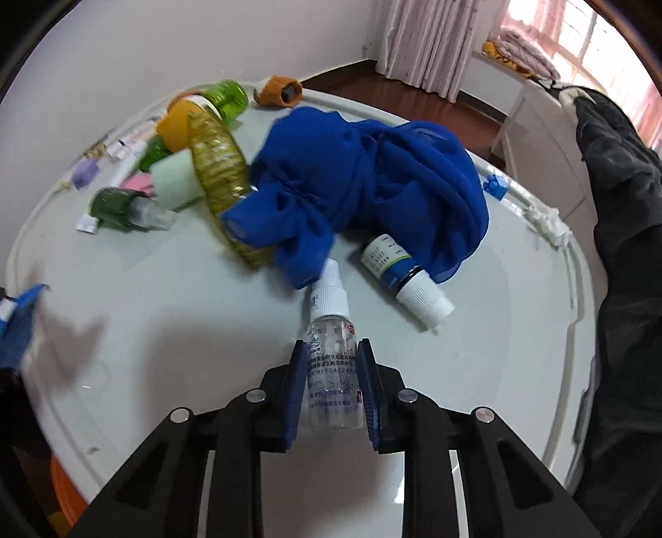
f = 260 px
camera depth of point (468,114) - 119.6 centimeters.
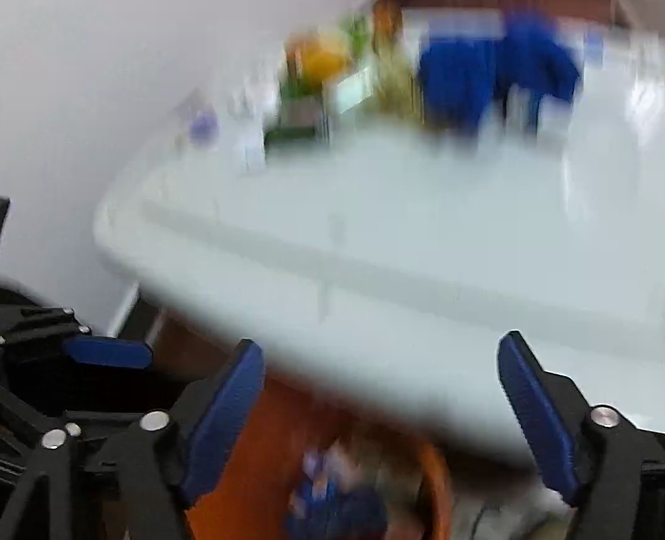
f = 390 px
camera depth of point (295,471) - 47.2 centimeters.
